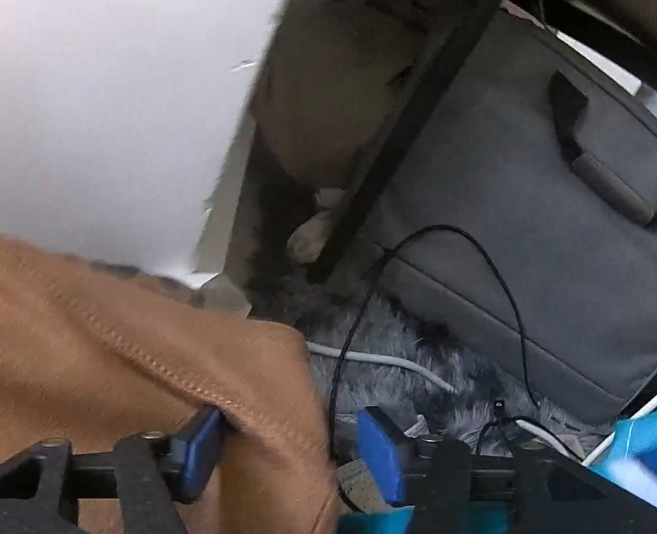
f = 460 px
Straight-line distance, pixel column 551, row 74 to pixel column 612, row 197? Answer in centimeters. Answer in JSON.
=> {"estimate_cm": 11.9}
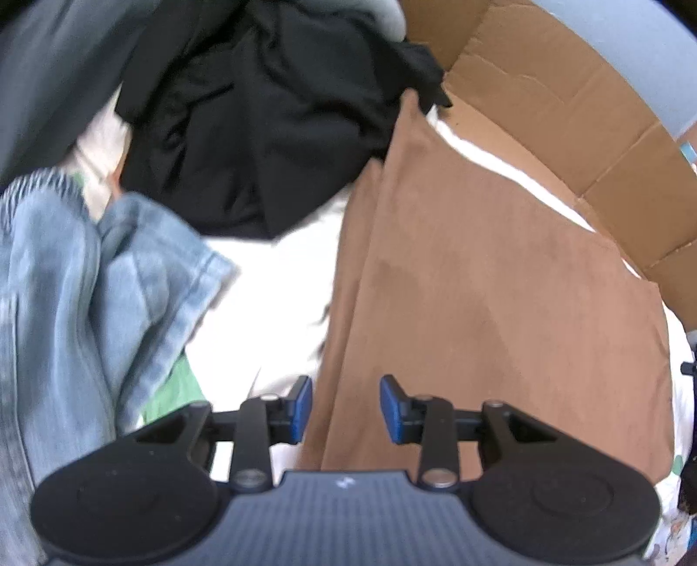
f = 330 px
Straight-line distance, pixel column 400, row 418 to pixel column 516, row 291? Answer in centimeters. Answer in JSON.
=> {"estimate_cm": 22.3}
